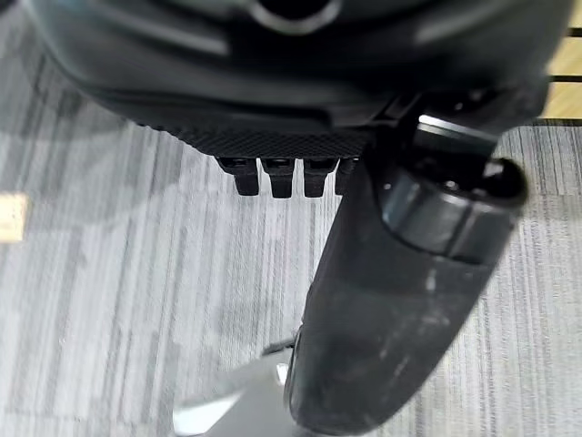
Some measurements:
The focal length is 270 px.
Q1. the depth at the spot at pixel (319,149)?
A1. 7.8 cm

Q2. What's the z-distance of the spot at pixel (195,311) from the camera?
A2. 57.8 cm

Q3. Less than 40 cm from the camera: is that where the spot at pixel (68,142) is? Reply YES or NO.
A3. NO

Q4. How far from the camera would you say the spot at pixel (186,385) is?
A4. 55.1 cm

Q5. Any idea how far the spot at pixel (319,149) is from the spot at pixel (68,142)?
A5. 86.1 cm

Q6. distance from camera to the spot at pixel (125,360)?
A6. 57.0 cm

